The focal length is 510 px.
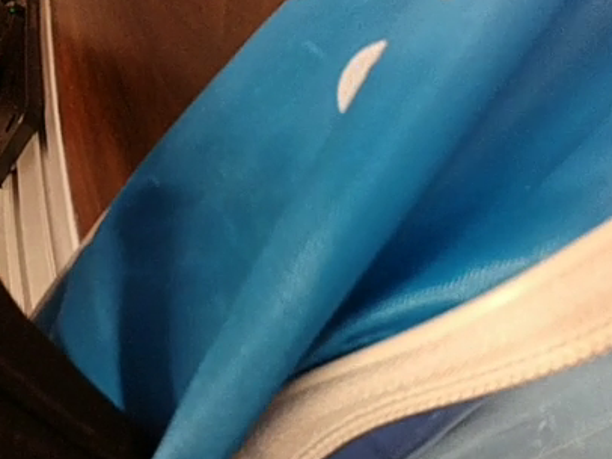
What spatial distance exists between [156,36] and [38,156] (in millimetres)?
86

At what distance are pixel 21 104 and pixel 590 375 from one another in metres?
0.253

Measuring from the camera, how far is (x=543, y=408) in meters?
0.070

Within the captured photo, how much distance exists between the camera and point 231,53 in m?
0.146

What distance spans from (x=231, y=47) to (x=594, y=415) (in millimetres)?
133

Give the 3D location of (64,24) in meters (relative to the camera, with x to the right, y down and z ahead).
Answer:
(-0.131, -0.112, 0.242)

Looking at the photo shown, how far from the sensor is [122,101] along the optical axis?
177 millimetres

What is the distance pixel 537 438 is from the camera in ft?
0.229

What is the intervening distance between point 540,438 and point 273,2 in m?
0.131

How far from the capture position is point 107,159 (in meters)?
0.174

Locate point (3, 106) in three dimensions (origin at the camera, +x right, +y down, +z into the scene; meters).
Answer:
(-0.162, -0.068, 0.237)

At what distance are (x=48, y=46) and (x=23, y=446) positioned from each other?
0.855 ft

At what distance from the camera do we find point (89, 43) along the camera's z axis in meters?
0.212

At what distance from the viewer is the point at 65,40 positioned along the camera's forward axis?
0.233 metres

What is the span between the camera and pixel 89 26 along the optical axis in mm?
218

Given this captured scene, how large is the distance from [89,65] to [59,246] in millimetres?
81

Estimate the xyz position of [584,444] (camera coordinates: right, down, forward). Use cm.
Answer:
(4.3, 3.2, 6.5)

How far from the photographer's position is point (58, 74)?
22.5cm
